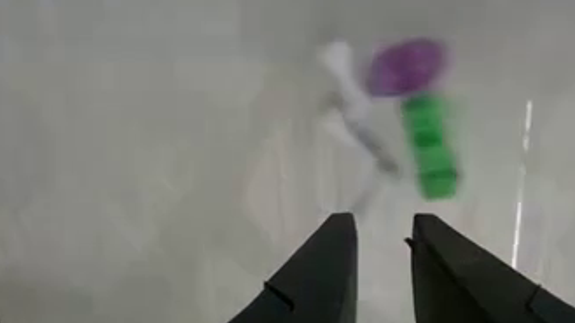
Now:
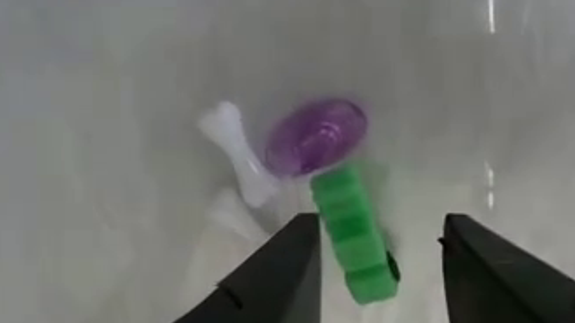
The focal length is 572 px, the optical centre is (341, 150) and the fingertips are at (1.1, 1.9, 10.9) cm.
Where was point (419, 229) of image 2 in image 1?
[481, 138]
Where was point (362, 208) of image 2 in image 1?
[436, 126]
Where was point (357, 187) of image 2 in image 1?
[434, 110]
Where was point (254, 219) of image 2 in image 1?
[352, 130]
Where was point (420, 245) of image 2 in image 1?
[481, 151]
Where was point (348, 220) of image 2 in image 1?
[425, 134]
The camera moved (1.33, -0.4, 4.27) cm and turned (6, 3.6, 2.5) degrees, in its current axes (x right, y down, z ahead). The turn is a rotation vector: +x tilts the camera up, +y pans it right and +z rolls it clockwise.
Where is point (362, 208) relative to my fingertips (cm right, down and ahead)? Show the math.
Match in image 1: (436, 126)
Lens distortion: small
Without the rotation = (436, 126) rotated by (-6, -3.6, -2.5) degrees = (400, 183)
Disparity in x = 400 - 362 = 38 px
Pixels from centre = 400 - 341 = 59 px
Depth = (focal length * move right - pixels from centre * move ahead) / disparity = (572 * 1.33 - 59 * 4.27) / 38 = (760.76 - 251.93) / 38 = 508.83 / 38 = 13.4 cm
Right of the camera = (x - centre x) * depth / focal length = (362 - 341) * 13.4 / 572 = 0.5 cm
Down from the camera = (y - centre y) * depth / focal length = (208 - 150) * 13.4 / 572 = 1.4 cm
Offset = (right, down, depth) - fingertips = (0.5, 1.4, 13.4) - (1.1, 1.9, 10.9) = (-0.6, -0.5, 2.5) cm
Between the fingers? no
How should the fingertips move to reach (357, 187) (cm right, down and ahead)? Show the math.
Match in image 1: (434, 110)
Lens distortion: small
Without the rotation = (434, 110) rotated by (-6, -3.6, -2.5) degrees = (397, 167)
Disparity in x = 397 - 357 = 40 px
Pixels from centre = 397 - 341 = 56 px
Depth = (focal length * move right - pixels from centre * move ahead) / disparity = (572 * 1.33 - 56 * 4.27) / 40 = (760.76 - 239.12) / 40 = 521.64 / 40 = 13.0 cm
Right of the camera = (x - centre x) * depth / focal length = (357 - 341) * 13.0 / 572 = 0.4 cm
Down from the camera = (y - centre y) * depth / focal length = (187 - 150) * 13.0 / 572 = 0.8 cm
Offset = (right, down, depth) - fingertips = (0.4, 0.8, 13.0) - (1.1, 1.9, 10.9) = (-0.7, -1.1, 2.1) cm
Between the fingers? no
